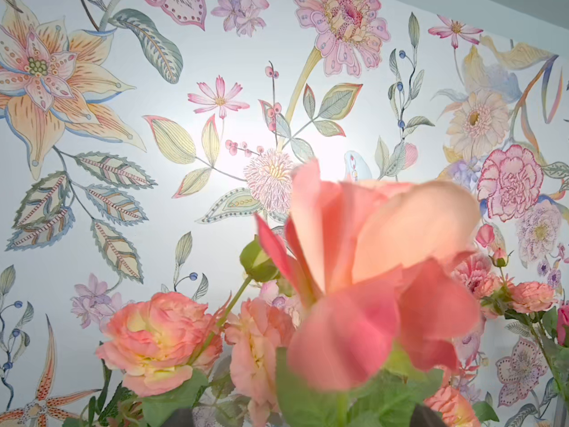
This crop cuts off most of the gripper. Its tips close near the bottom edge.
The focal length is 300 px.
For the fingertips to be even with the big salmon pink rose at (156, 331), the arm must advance 3.3 inches.
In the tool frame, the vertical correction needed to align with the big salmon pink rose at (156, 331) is 1.4 inches down.
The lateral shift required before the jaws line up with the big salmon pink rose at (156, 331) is 3.6 inches left.
